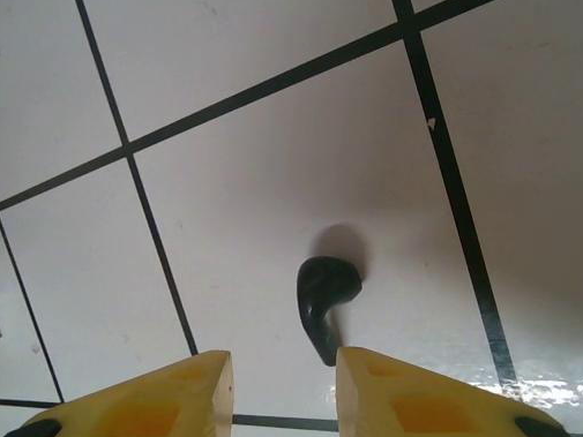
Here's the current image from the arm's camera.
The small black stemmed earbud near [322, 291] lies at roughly 0.12 meters from the camera.
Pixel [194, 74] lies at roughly 0.13 meters from the camera.
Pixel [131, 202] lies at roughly 0.16 meters from the camera.
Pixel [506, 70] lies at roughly 0.09 meters from the camera.
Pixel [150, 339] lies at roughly 0.17 meters from the camera.
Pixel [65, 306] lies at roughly 0.20 meters from the camera.
